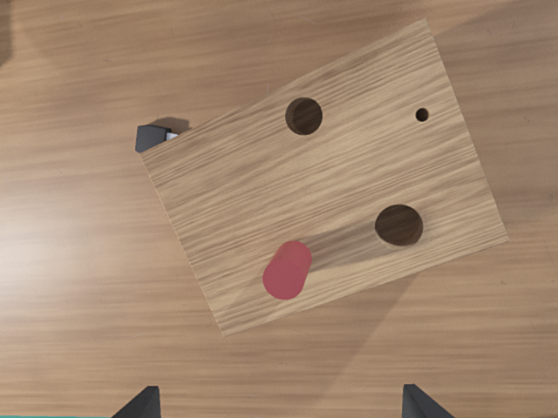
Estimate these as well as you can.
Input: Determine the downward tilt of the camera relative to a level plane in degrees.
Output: 75 deg
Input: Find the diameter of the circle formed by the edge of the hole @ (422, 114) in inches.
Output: 0.2 in
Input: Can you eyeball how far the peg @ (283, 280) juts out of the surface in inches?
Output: 1.1 in
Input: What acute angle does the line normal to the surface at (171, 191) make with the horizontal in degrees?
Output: 90 deg
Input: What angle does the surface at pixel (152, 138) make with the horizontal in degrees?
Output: 0 deg
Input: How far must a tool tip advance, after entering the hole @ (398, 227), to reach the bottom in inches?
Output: 0.8 in
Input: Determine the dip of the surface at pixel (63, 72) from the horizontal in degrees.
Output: 0 deg
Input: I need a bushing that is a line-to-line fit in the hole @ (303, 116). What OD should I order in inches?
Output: 0.6 in
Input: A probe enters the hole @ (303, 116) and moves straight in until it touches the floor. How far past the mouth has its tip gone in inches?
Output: 0.9 in
